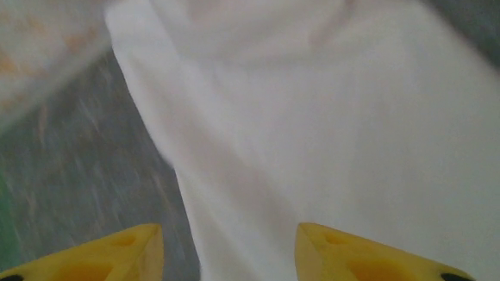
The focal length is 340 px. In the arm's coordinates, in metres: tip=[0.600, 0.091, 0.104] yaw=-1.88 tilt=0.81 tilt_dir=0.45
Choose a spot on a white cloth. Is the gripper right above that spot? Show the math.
White cloth: pixel (302, 90)
Where the gripper would land: (326, 202)
Gap right in the picture ≈ -0.010 m
Gap up in the picture ≈ 0.052 m
Picture right, in the arm's axes = (cos(yaw), sin(yaw)) = (cos(-1.88), sin(-1.88)) = (-0.304, -0.953)
Picture up, in the arm's axes = (-sin(yaw), cos(yaw)) = (0.953, -0.304)
Move = gap right × picture right + gap up × picture up = -0.010 × (-0.304, -0.953) + 0.052 × (0.953, -0.304) = (0.053, -0.006) m
Target = tip + move = (0.600, 0.091) + (0.053, -0.006) = (0.653, 0.085) m
Distance to move = √(0.053² + (-0.006)²) = 0.053 m
Lined up (within 0.02 m)? 0.053 ≥ 0.02, so no
